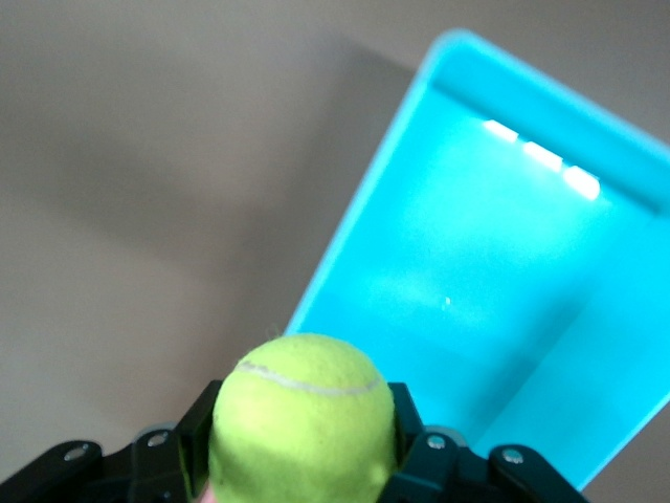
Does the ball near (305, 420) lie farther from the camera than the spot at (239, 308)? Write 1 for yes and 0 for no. 0
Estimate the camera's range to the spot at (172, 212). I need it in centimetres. Around 33.5 centimetres.
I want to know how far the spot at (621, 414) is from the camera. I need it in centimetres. Its depth is about 28.7 centimetres.
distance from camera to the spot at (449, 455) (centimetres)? Around 10.6 centimetres.
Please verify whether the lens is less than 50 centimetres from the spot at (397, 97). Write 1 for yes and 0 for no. 1
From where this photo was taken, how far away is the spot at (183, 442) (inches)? It's about 4.7 inches away.
